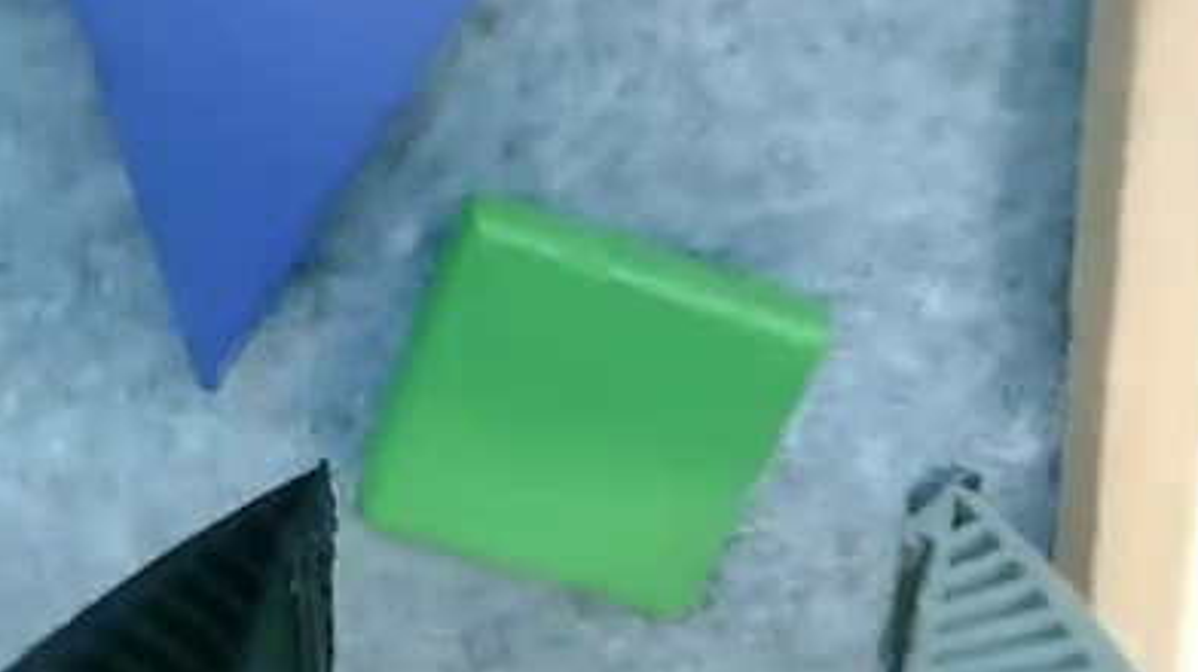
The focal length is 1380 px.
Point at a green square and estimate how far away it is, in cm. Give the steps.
Pixel: (594, 407)
Edge pixels: (403, 351), (764, 466)
Apparent size = sqrt((764 - 403)^2 + (466 - 351)^2) = 379 px
Physical size ≈ 3.6 cm
Distance from the camera = focal length * physical size / apparent size = 1380 * 3.6 / 379 = 13.1 cm
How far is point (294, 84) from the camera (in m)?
0.12
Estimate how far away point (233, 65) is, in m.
0.12
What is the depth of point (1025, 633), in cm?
9.8
